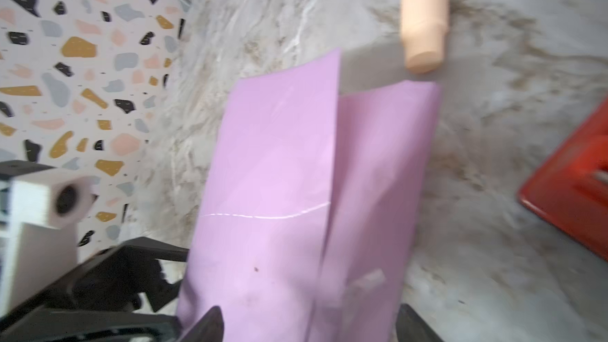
Distance and direction, both horizontal and vertical, from the gripper's aim to the red tape dispenser? Round it. Don't use digits. ten centimetres right, five centimetres up
Robot self-check: advance 2 centimetres in gripper direction; still short of the red tape dispenser? Return a boolean. false
How far away along the pointing direction is the paper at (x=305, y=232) from the gripper fingertips? Round it. Don't use digits. three centimetres
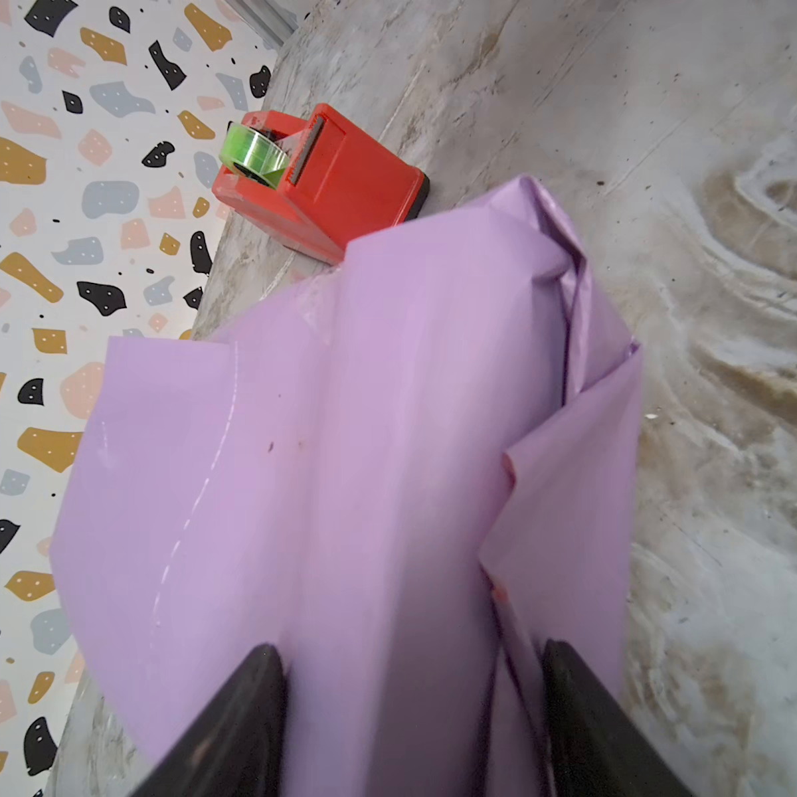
Distance and direction, both horizontal and vertical, from the gripper's aim to the red tape dispenser? Round it. Don't use digits. five centimetres left, nine centimetres up
Robot self-check: advance 2 centimetres in gripper direction; still short of the paper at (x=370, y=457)? Return a boolean. false
How far away along the pointing direction is the glossy green tape roll from the gripper fingertips? Round it. Don't use digits. twenty-four centimetres
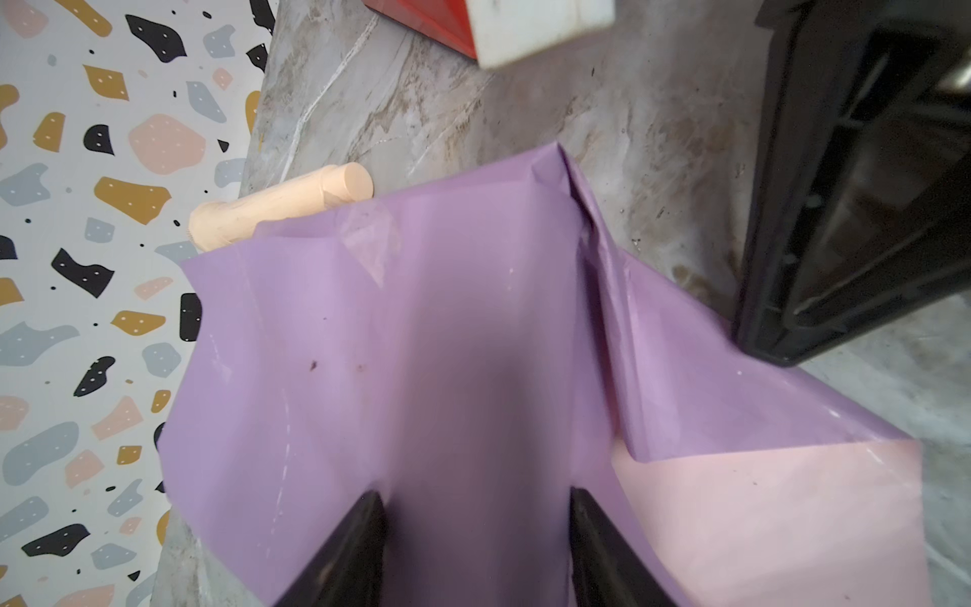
Distance and direction, both horizontal and vertical, from the gripper's aim to the lilac paper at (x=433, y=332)? Round it. Don't use digits. one centimetre left, five centimetres up
